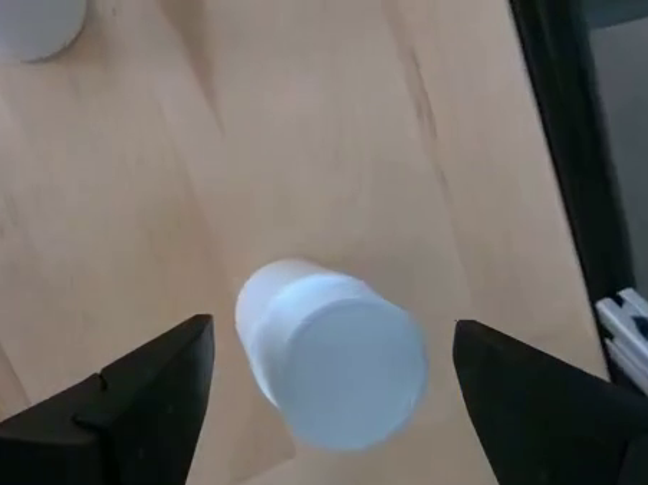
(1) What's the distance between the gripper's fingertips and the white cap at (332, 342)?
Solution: About 0.4 centimeters.
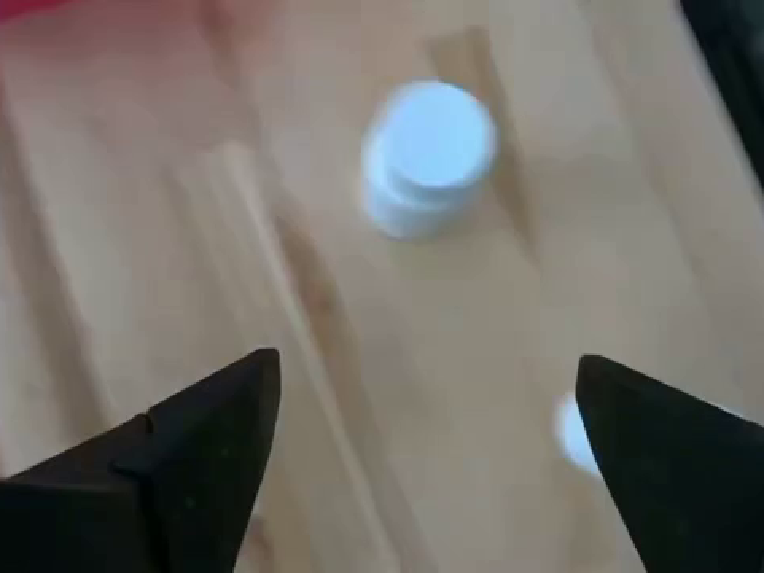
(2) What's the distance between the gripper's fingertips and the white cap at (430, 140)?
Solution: About 8.8 centimeters.
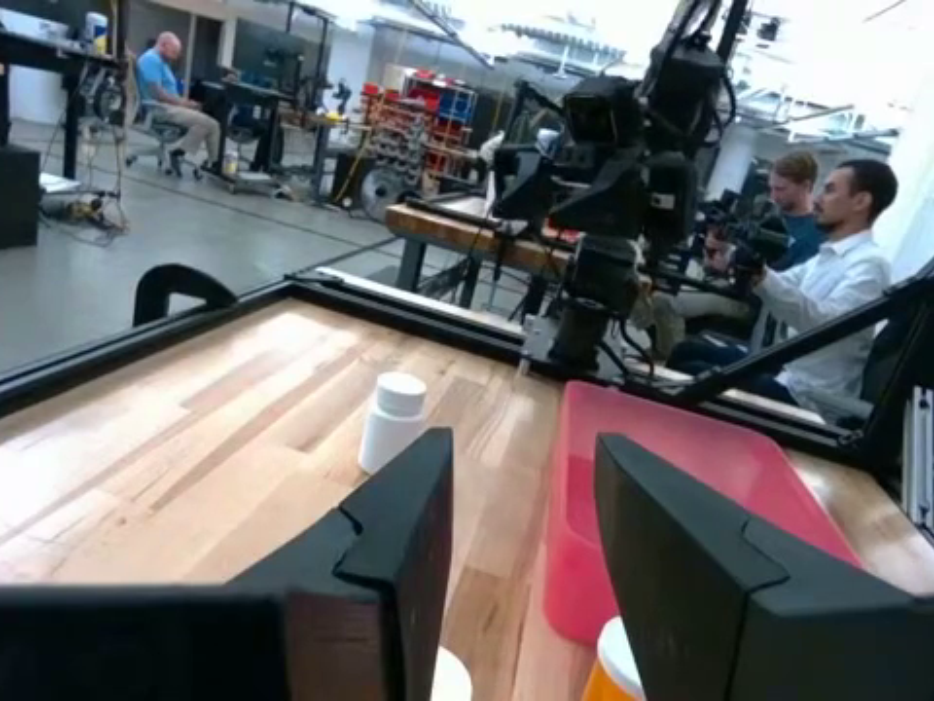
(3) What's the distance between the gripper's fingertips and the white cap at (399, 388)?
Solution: About 35.0 centimeters.
